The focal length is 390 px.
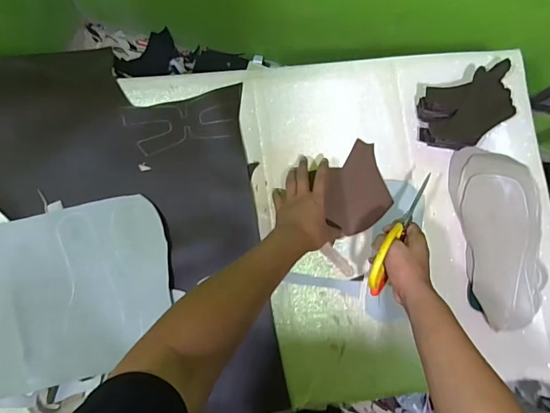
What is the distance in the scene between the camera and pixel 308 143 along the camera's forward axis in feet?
2.35

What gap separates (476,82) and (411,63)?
0.12 metres

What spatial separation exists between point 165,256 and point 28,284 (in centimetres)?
21.9

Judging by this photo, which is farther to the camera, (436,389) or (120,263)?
(120,263)

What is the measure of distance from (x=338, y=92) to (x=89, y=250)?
51.3cm

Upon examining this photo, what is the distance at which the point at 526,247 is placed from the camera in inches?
26.42

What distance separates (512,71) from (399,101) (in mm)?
215

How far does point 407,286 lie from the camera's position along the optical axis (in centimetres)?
52.0

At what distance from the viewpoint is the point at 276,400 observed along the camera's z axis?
2.068ft

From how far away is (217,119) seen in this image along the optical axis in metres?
0.71

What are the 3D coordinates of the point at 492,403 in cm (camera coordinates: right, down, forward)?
(21.3, 19.3, 37.9)

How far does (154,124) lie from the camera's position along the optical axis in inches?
27.41

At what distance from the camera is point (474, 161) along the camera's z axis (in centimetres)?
70.7

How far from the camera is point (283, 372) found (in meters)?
0.65

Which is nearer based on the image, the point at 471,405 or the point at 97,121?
the point at 471,405

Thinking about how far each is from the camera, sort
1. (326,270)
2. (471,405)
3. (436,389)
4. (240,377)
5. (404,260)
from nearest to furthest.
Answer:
(471,405)
(436,389)
(404,260)
(240,377)
(326,270)

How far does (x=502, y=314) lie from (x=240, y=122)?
0.56 meters

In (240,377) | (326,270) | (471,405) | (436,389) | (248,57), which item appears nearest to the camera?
(471,405)

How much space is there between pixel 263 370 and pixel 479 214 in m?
0.46

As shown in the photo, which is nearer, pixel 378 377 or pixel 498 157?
pixel 378 377

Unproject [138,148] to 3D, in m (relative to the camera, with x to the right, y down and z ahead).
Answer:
(-0.238, -0.100, 0.687)

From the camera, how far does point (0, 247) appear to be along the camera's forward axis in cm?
64.1

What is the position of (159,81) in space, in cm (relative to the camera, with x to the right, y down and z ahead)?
(-20.7, -22.4, 71.6)
